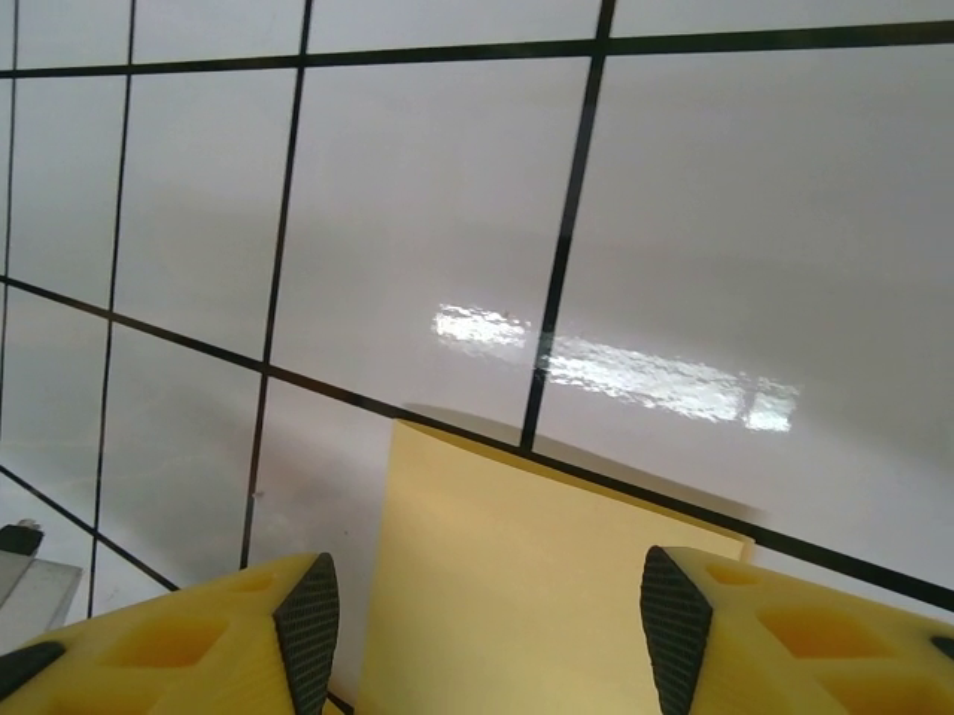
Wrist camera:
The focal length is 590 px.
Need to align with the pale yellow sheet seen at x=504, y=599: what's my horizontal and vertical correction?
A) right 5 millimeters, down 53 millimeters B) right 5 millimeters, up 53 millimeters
A)
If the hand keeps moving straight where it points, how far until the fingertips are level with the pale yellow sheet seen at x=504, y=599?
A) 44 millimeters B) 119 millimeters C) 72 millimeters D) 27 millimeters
A)
